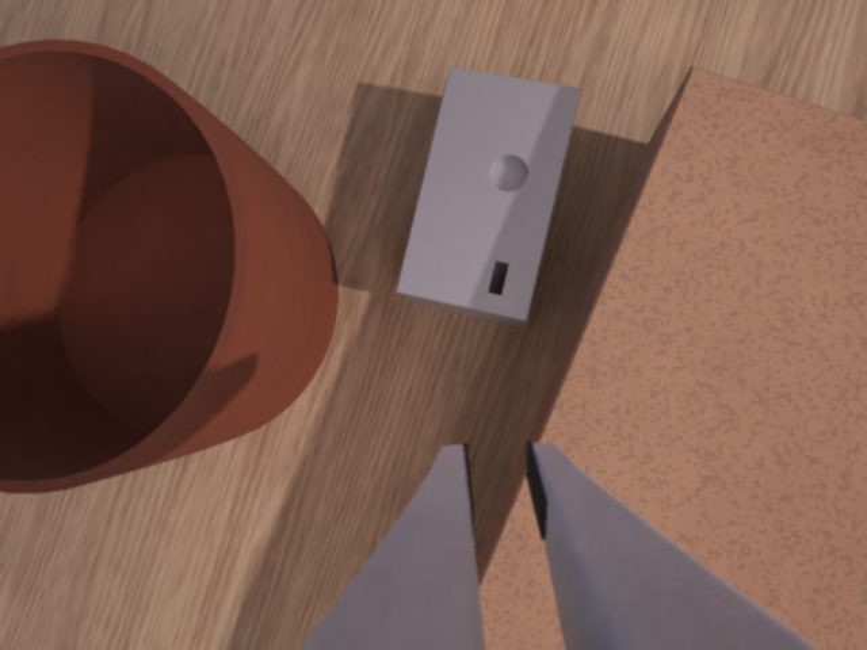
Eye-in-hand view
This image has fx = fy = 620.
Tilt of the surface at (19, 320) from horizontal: 88 deg
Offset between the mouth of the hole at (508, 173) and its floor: 0.6 cm
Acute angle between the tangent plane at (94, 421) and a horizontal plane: 88 deg
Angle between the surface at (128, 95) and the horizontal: 89 deg
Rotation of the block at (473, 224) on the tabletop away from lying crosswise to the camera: 76 deg
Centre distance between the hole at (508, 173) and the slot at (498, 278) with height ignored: 3.7 cm
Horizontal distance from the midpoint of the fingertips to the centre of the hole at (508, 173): 8.4 cm
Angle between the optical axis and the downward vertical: 9 deg
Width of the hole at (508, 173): 1.3 cm
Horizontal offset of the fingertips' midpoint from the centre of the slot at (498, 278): 4.7 cm
